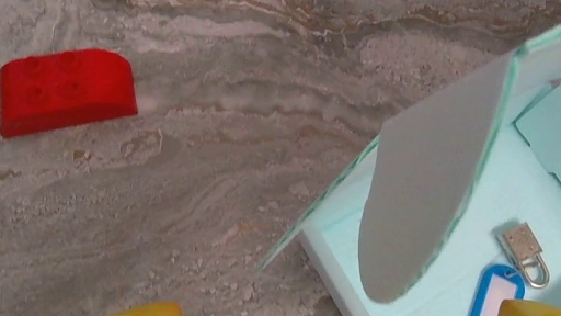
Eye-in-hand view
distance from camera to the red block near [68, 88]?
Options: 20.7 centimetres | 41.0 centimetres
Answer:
20.7 centimetres
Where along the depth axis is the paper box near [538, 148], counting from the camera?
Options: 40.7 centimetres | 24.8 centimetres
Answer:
24.8 centimetres
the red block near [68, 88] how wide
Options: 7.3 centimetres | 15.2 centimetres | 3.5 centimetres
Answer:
3.5 centimetres
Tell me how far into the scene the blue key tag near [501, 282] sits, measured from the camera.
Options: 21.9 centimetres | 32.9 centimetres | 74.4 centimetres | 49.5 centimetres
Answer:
21.9 centimetres
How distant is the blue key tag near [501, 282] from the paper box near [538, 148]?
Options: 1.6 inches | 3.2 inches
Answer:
3.2 inches
